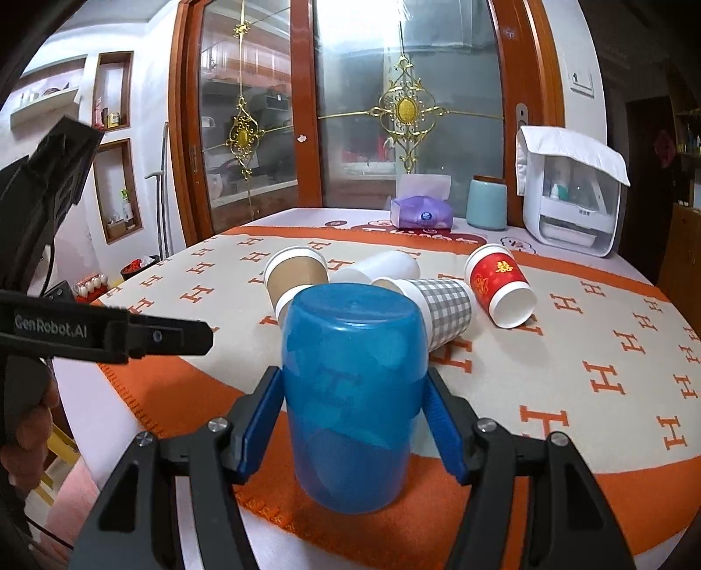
A straight line from the surface at (x=240, y=296) to the surface at (x=514, y=329) would be 13.2 in long.
The depth of the surface at (x=514, y=329) is 9.7 in.
The surface at (x=401, y=210) sits 22.4 in from the camera.
Looking through the camera, the surface at (x=240, y=296) is about 13.3 in away.
